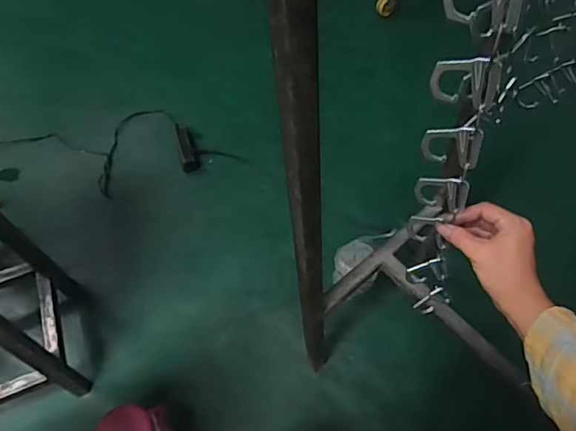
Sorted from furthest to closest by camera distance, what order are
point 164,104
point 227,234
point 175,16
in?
point 175,16
point 164,104
point 227,234

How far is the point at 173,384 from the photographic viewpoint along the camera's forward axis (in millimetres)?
1281

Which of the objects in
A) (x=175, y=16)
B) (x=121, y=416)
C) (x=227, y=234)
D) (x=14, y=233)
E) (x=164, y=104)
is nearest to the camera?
(x=121, y=416)

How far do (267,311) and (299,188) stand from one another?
83.9 cm

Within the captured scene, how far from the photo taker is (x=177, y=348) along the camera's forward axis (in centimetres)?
131.4

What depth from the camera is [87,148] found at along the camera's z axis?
1.649 meters

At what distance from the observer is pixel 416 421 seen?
1.161m

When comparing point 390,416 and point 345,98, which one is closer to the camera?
point 390,416

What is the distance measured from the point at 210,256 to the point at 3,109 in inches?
33.97

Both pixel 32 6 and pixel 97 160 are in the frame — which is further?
pixel 32 6

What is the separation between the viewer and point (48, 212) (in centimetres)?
152.8

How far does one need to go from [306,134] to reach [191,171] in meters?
1.057

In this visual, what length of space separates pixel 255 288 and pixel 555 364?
103.5 centimetres

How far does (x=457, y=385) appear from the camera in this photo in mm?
1111

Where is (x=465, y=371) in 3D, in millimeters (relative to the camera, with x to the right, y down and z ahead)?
(394, 343, 1100)

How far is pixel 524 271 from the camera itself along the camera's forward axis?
0.447 meters

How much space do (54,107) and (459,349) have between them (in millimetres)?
1434

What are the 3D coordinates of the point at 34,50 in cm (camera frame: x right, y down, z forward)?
(-86.6, -57.9, 183.0)

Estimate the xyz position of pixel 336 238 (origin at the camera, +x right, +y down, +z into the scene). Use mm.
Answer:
(149, 65, 1467)

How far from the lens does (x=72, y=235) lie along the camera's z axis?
147.5 centimetres

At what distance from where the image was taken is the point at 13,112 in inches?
66.38

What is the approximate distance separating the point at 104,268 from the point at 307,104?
3.567 ft

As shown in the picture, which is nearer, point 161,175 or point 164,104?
point 161,175
